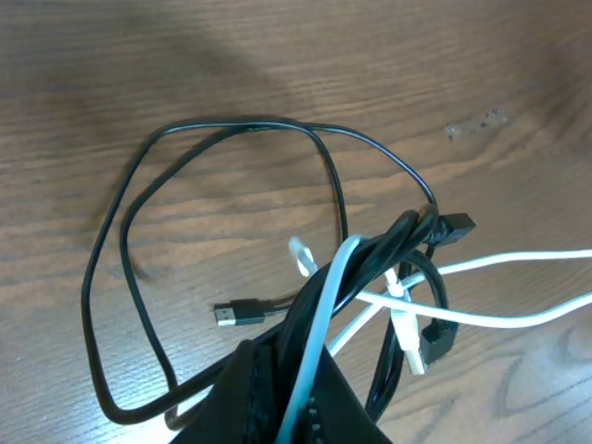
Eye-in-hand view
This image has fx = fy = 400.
the spot at (311, 90) depth from viewpoint (inches) ... 12.8
the spot at (63, 99) distance from lens (inches) ... 10.0
distance the spot at (63, 99) to the spot at (403, 422) (inches) ... 13.9
